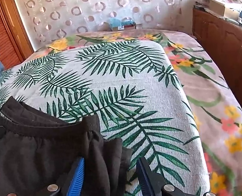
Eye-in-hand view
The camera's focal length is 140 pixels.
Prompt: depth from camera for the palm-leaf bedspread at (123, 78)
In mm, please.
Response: about 211mm

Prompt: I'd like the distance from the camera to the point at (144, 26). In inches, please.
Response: about 65.2in

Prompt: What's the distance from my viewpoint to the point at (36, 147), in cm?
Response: about 12.7cm

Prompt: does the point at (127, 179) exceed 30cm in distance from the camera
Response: no

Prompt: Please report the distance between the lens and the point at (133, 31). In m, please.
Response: about 1.179m

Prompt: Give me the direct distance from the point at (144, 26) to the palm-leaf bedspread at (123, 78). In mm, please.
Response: about 1719mm

